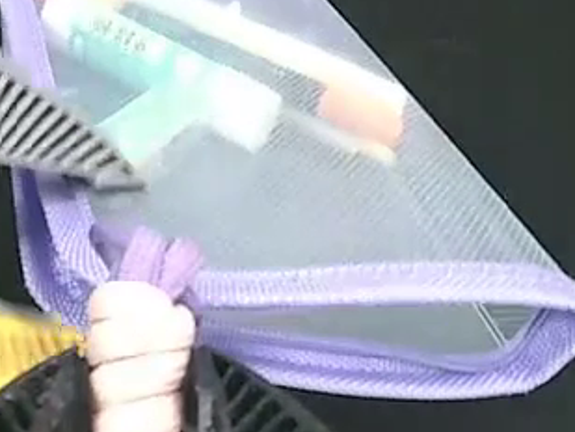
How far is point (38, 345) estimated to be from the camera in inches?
7.39

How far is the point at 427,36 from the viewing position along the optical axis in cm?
39.1

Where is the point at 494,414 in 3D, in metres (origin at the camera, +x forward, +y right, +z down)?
(0.396, 0.094, 0.091)

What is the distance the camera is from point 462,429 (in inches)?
15.24

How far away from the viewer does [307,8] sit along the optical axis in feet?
1.171

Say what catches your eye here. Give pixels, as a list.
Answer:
- stationery [211,71]

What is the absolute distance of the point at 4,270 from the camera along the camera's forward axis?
0.303 metres

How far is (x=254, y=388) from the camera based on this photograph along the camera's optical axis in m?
0.119

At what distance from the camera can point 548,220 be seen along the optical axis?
1.368 feet

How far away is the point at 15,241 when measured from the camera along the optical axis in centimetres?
30.6

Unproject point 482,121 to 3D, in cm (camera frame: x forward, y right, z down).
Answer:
(40.3, 8.9, -4.3)
